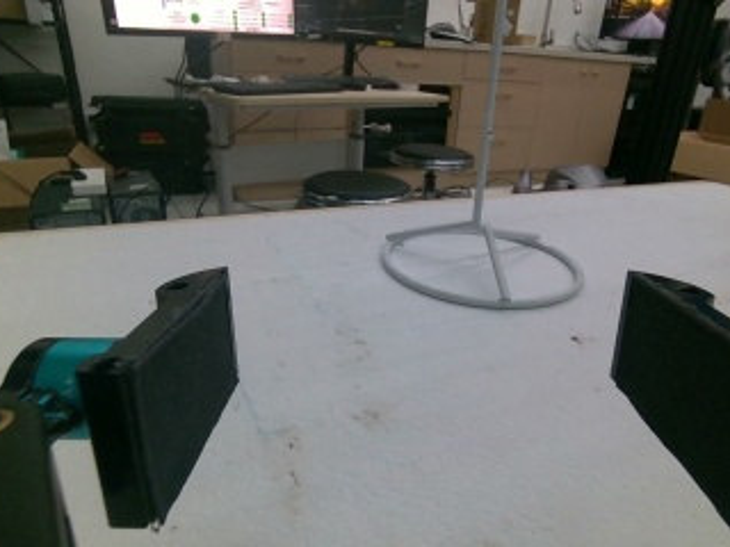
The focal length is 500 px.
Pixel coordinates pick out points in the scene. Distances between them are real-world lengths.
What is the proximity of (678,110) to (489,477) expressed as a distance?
1830mm

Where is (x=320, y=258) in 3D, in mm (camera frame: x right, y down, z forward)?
(-32, -11, 359)

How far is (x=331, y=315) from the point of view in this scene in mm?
284

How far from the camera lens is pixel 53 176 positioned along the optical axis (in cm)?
160.7

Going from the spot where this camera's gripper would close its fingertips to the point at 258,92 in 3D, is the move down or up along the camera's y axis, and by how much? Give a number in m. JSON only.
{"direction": "up", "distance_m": 0.533}

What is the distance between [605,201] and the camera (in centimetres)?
54.3

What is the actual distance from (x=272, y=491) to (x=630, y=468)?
134mm

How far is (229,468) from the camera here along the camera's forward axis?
0.590 ft

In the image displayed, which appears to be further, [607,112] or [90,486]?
[607,112]

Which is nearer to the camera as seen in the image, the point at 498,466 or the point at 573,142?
the point at 498,466

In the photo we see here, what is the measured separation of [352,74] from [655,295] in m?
2.19

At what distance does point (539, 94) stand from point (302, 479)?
9.318 feet

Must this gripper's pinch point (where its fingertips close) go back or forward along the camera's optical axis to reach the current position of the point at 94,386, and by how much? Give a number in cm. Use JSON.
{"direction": "back", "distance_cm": 5.1}

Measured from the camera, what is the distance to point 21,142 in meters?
2.40

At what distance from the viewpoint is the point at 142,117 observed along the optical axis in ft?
8.33

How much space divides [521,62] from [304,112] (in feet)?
3.79

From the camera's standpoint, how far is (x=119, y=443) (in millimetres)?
65

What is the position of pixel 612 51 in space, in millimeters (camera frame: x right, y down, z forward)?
(1527, -1371, 2997)

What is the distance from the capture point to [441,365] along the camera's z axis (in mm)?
243

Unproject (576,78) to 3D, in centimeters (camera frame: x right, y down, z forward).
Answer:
(116.0, -107.1, 267.9)

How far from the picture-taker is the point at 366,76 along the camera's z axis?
216.4 cm

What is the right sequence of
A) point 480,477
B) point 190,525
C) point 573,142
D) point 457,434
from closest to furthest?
1. point 190,525
2. point 480,477
3. point 457,434
4. point 573,142

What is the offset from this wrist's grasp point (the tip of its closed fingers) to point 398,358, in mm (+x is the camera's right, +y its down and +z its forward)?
(4, 35, 133)

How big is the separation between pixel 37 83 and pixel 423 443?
9.659ft

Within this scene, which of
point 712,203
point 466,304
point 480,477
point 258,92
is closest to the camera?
point 480,477

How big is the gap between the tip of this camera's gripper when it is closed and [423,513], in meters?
0.09

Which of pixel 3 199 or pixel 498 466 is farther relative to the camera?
pixel 3 199
